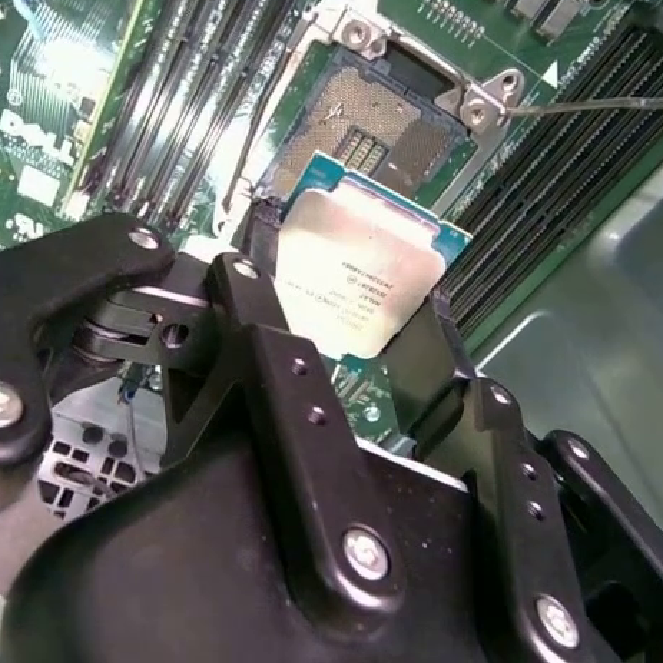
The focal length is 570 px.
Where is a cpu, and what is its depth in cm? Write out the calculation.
Location: (365, 262)
Edges: (280, 226), (418, 306)
Span in the image = √((418 − 280)² + (306 − 226)²) = 160 px
Actual span ≈ 4.3 cm
Depth = focal length × actual span ÷ span in the image = 570 × 4.3 ÷ 160 = 15.3 cm
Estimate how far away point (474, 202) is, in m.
0.204
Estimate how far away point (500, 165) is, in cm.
19.7
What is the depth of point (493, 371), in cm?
23.3
